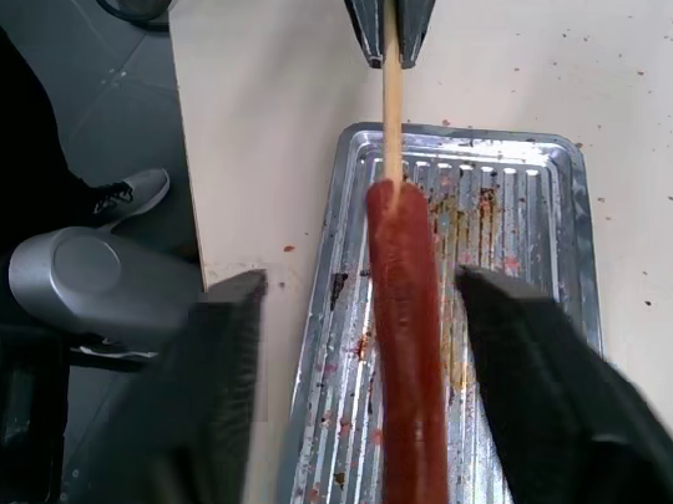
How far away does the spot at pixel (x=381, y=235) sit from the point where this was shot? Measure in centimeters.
Approximately 11.8 centimeters.
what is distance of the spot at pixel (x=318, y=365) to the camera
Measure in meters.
Approximately 0.228 meters.
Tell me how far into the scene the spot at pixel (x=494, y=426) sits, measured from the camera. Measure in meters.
Approximately 0.094 meters.
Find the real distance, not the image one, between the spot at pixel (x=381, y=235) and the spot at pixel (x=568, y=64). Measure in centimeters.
Approximately 24.5 centimeters.
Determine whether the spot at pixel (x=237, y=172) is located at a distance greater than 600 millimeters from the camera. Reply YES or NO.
NO.
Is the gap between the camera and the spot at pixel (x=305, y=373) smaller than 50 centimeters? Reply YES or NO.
YES.
